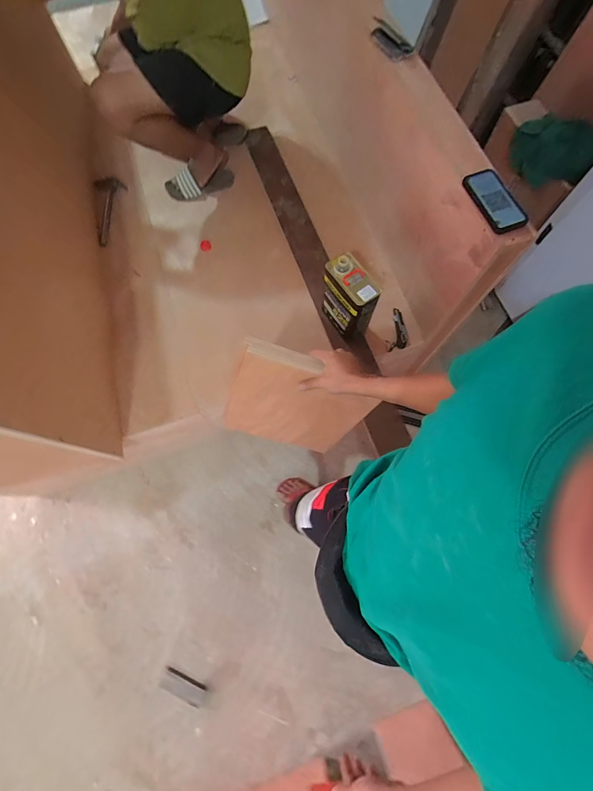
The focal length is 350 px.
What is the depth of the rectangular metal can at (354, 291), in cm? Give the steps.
Endpoints: (349, 253), (349, 339)
True span: about 26.5 cm
Apparent span = 339 - 253 = 86 px
Depth = focal length * true span / apparent span = 350 * 26.5 / 86 = 107.8 cm
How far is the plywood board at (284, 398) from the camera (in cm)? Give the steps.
Endpoints: (240, 359), (379, 403)
True span: about 35.4 cm
Apparent span = sqrt((379 - 240)^2 + (403 - 359)^2) = 146 px
Depth = focal length * true span / apparent span = 350 * 35.4 / 146 = 84.9 cm
